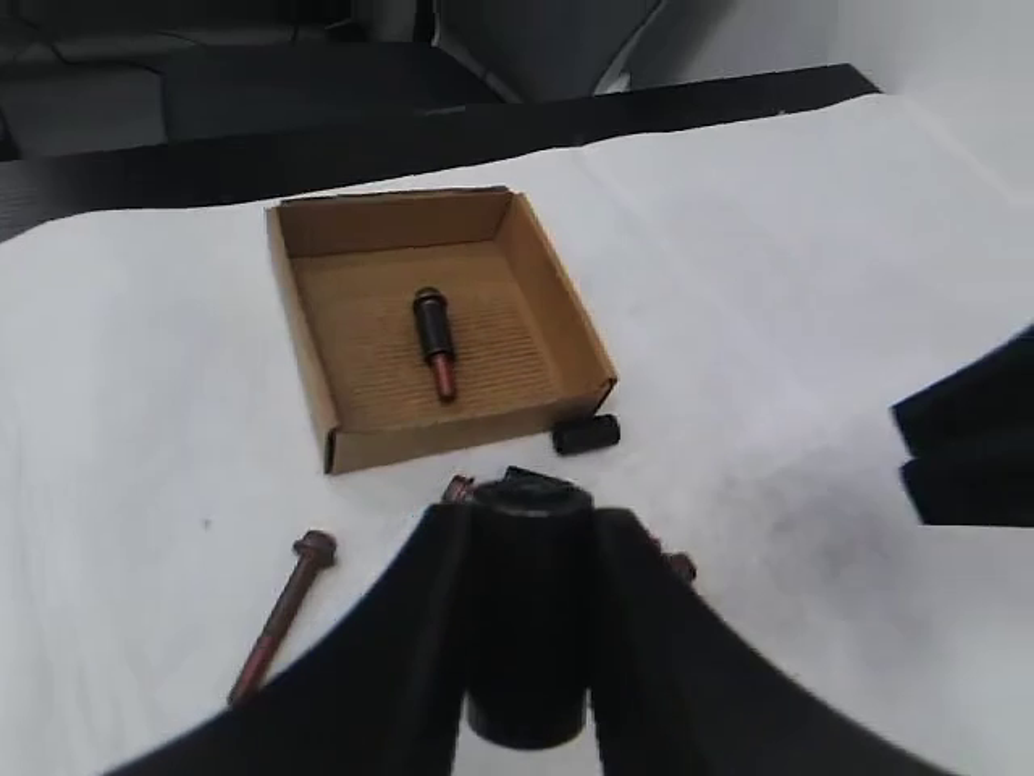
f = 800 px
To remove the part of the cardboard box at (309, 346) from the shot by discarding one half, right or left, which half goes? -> Left.
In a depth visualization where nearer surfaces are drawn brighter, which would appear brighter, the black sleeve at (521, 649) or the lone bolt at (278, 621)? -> The black sleeve.
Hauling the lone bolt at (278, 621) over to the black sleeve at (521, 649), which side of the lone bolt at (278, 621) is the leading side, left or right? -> Right.
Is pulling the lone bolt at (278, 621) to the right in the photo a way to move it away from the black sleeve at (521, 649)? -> No.
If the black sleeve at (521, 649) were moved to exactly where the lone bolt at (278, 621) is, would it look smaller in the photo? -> Yes.
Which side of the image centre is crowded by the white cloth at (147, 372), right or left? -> Left.
